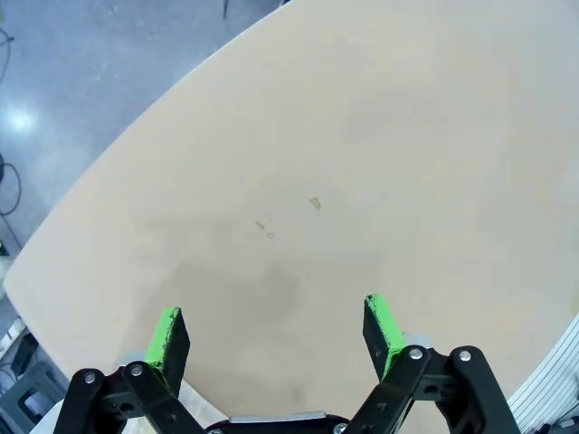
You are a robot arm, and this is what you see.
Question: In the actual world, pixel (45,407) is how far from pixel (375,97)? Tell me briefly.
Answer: About 2.018 m, straight-line.

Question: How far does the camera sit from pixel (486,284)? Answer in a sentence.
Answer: The depth is 0.335 m.

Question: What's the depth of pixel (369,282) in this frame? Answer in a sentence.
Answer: The depth is 0.328 m.

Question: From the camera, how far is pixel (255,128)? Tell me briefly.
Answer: Roughly 0.316 m from the viewpoint.

